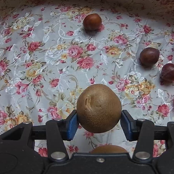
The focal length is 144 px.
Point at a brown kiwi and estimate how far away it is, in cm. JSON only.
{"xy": [98, 108], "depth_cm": 12.2}
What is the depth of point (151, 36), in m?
0.29
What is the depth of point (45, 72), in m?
0.23
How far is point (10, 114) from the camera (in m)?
0.20
